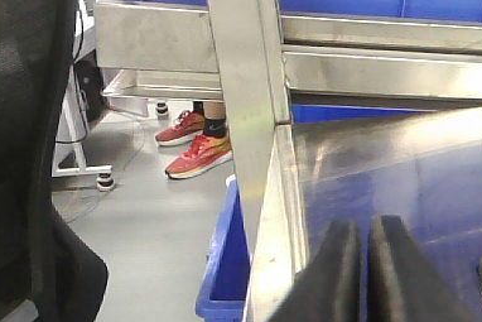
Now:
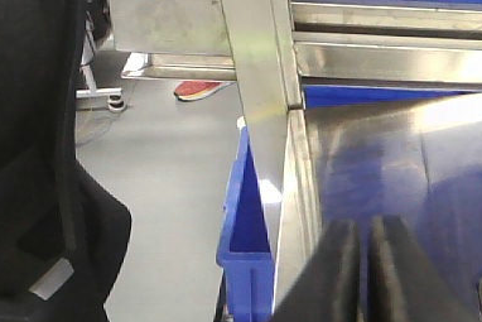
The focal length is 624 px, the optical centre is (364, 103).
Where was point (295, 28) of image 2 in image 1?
[284, 41]
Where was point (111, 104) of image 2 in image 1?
[100, 182]
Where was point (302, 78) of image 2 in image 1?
[290, 92]
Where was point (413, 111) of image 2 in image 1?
[406, 123]
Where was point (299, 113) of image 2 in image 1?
[287, 127]
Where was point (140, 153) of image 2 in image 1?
[126, 230]
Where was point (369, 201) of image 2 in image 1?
[358, 198]
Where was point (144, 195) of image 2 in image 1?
[127, 272]
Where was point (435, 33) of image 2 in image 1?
[428, 50]
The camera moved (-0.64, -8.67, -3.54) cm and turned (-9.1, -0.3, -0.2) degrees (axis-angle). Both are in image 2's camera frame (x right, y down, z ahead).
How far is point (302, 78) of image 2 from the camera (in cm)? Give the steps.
Match in image 1: (290, 92)
Lens distortion: small
With the camera's turn undone = (290, 92) rotated by (9.1, 0.3, 0.2) degrees = (292, -8)
Parallax in y = -8 - 78 = -86 px
Pixels from centre = -8 - 103 = -111 px
Depth = (focal length * move down - pixels from centre * move ahead) / parallax = (624 * (-8.67) - (-111) * (-3.54)) / (-86) = (-5410.08 - 392.94) / (-86) = -5803.02 / (-86) = 67.5 cm
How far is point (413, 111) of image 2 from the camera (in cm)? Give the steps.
Match in image 1: (406, 123)
Lens distortion: small
With the camera's turn undone = (406, 123) rotated by (9.1, 0.3, 0.2) degrees = (410, 24)
Parallax in y = 24 - 111 = -87 px
Pixels from centre = 24 - 103 = -79 px
Depth = (focal length * move down - pixels from centre * move ahead) / parallax = (624 * (-8.67) - (-79) * (-3.54)) / (-87) = (-5410.08 - 279.66) / (-87) = -5689.74 / (-87) = 65.4 cm
